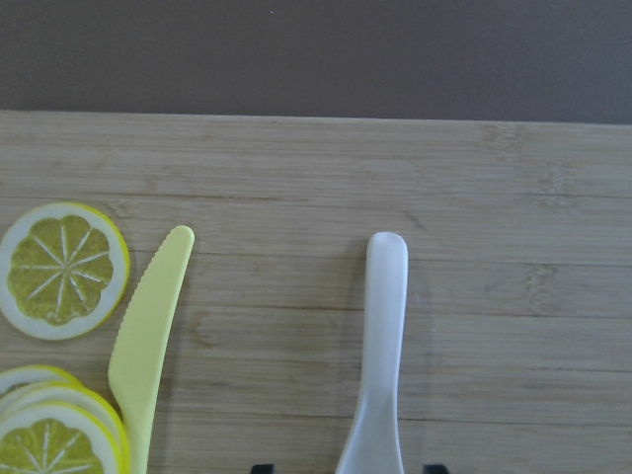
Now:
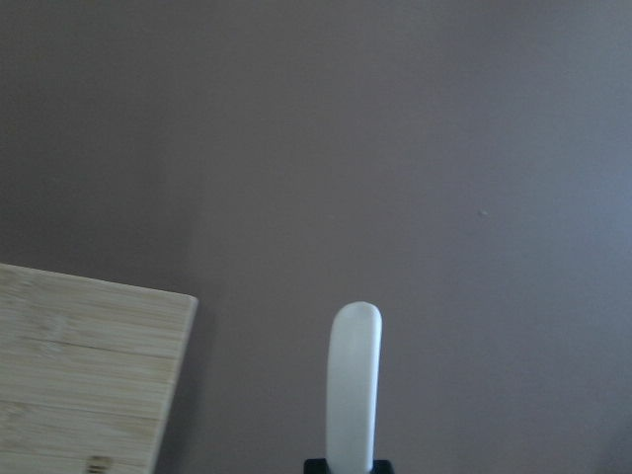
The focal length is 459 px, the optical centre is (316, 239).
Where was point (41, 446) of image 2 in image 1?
[580, 308]
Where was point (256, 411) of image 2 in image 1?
out of view
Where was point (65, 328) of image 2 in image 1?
[565, 178]
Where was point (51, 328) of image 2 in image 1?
[551, 180]
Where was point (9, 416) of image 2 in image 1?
[537, 280]
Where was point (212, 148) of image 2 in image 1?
out of view
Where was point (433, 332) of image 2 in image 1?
out of view
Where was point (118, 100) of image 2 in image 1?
out of view
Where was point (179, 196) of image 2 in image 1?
[617, 23]
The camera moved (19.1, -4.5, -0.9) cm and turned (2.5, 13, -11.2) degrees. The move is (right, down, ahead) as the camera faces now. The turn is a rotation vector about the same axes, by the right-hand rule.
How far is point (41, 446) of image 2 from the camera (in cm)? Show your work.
In image 1: (580, 308)
Lens distortion: small
Corrected for the turn = (580, 308) rotated by (-2.5, -13, 11.2) degrees = (440, 358)
Disparity in x = 440 - 41 = 399 px
Pixels from centre = 440 - 316 = 124 px
Depth = (focal length · move right - pixels from centre · move ahead) / disparity = (459 · 19.1 - 124 · (-0.9)) / 399 = (8766.9 - (-111.6)) / 399 = 8878.5 / 399 = 22.3 cm
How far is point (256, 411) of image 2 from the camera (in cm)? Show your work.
In image 1: out of view, so can't triangulate
Depth ≈ 25.6 cm
